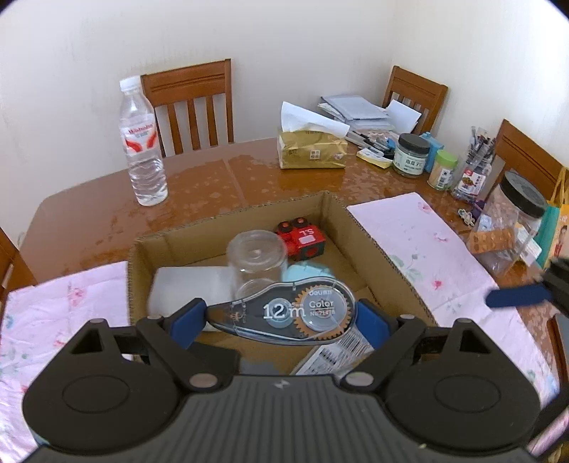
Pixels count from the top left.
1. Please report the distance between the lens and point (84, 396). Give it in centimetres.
Estimated at 4.2 cm.
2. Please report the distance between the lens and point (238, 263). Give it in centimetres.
Estimated at 21.1 cm.
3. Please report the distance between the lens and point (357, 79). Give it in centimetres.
Estimated at 125.0 cm.
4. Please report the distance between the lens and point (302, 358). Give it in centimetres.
Estimated at 24.0 cm.
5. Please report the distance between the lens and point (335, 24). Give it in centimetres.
Estimated at 98.3 cm.
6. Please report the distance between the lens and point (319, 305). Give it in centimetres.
Estimated at 14.0 cm.
